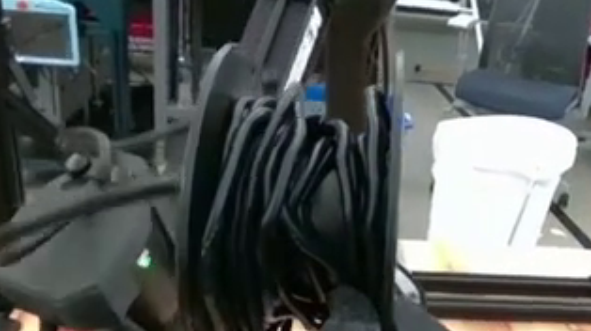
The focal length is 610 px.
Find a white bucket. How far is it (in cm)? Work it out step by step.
Location: (503, 155)
Edges: (433, 177), (557, 184)
Span in pixels = √((557 − 433)² + (184 − 177)²) = 124 px
Real span ≈ 37.5 cm
Distance = focal length × real span / span in pixels = 610 × 37.5 / 124 = 184.5 cm
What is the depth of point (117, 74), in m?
2.36
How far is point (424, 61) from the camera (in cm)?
519.6
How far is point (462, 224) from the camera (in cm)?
186.5
